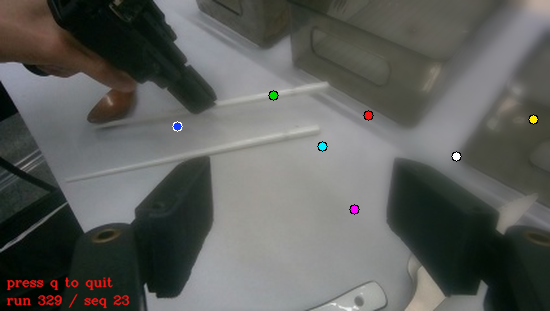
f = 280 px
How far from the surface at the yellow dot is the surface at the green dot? The direct distance between the surface at the green dot and the surface at the yellow dot works out to 8.2 inches.
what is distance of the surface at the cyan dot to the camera The surface at the cyan dot has a depth from the camera of 10.1 inches.
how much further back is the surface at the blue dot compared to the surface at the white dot In this image, the surface at the blue dot is behind the surface at the white dot by roughly 2.2 inches.
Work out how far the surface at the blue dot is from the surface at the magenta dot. The distance from the surface at the blue dot to the surface at the magenta dot is 7.6 inches.
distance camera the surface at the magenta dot The surface at the magenta dot sits 8.7 inches from the camera.
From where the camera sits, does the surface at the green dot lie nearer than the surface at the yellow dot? Nope.
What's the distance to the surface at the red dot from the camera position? The surface at the red dot is at a depth of 10.6 inches.
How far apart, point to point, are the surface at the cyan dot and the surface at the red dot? distance from the surface at the cyan dot to the surface at the red dot is roughly 2.2 inches
